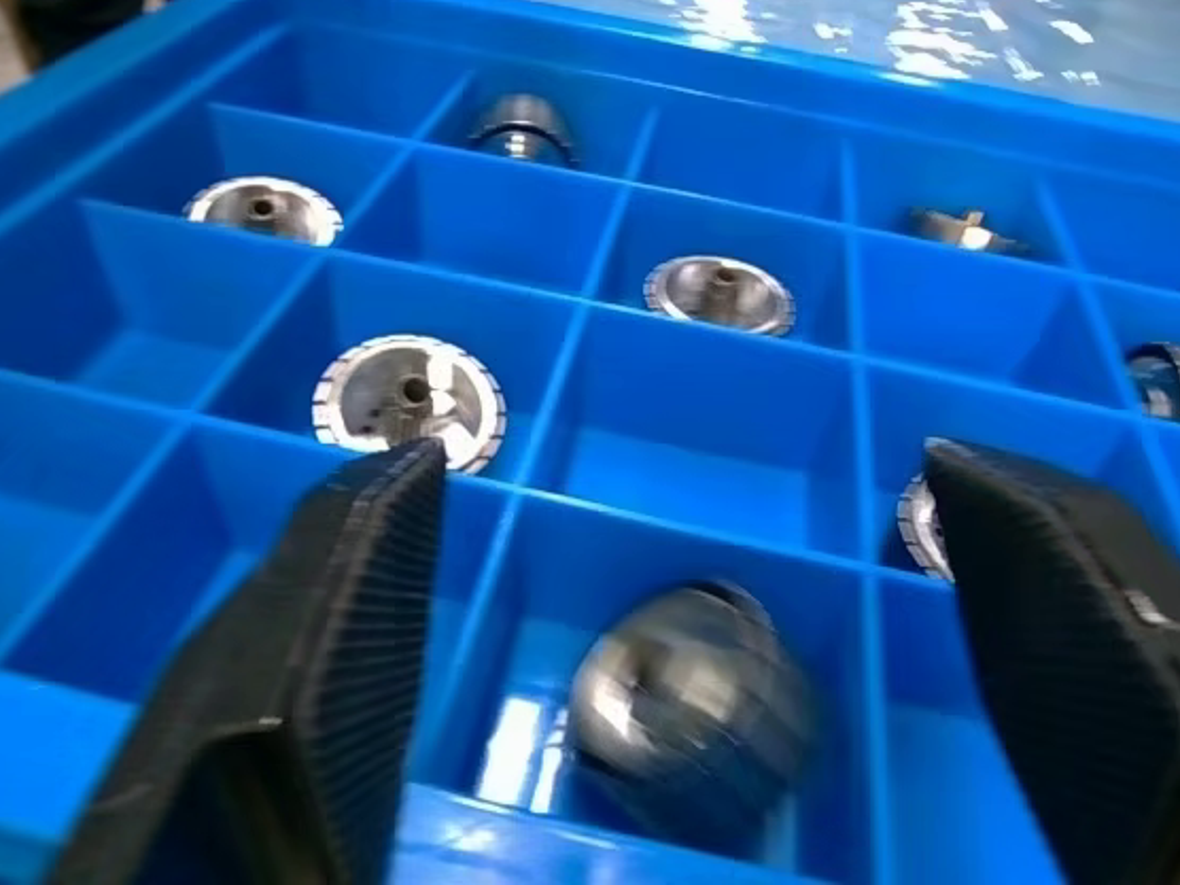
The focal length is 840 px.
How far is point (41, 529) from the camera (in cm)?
14.7
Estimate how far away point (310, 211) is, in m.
0.194
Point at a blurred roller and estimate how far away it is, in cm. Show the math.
Position in the image: (688, 716)
Edges: (633, 821), (756, 602)
Span in pixels = √((756 − 633)² + (821 − 602)²) = 251 px
Actual span ≈ 3.6 cm
Distance from the camera = focal length × actual span / span in pixels = 840 × 3.6 / 251 = 12.0 cm
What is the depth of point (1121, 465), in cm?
15.6
